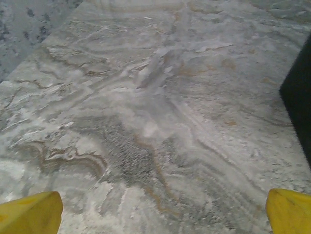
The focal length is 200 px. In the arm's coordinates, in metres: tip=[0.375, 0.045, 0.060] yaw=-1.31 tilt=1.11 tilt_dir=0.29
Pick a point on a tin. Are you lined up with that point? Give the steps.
Tin: pixel (307, 103)
Going straight down, the gripper lands at: (166, 223)
Error right in the image ≈ 0.101 m
Error up in the image ≈ 0.069 m
Image right, in the arm's axes = (cos(yaw), sin(yaw)) = (cos(-1.31), sin(-1.31)) = (0.258, -0.966)
Image up, in the arm's axes = (-sin(yaw), cos(yaw)) = (0.966, 0.258)
Move = error right × image right + error up × image up = 0.101 × (0.258, -0.966) + 0.069 × (0.966, 0.258) = (0.093, -0.080) m
Target = tip + move = (0.375, 0.045) + (0.093, -0.080) = (0.468, -0.035) m
Distance to move = √(0.093² + (-0.080)²) = 0.123 m
Lined up (within 0.02 m)? 0.123 ≥ 0.02, so no
